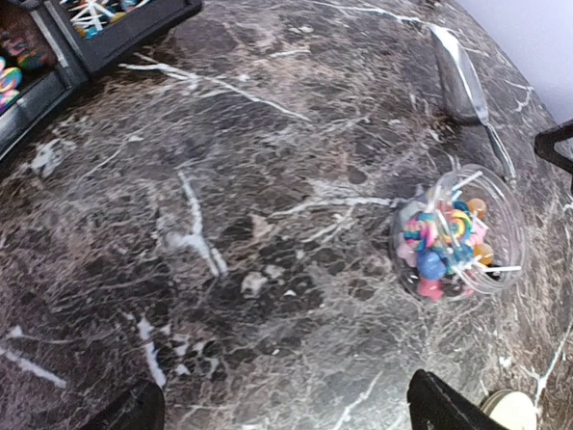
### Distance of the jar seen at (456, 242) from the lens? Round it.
roughly 7 inches

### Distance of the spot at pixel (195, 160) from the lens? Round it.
roughly 8 inches

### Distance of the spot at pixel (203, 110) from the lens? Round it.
roughly 9 inches

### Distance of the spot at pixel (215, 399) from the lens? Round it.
roughly 6 inches

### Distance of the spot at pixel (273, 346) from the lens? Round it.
roughly 7 inches

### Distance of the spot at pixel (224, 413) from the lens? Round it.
roughly 6 inches

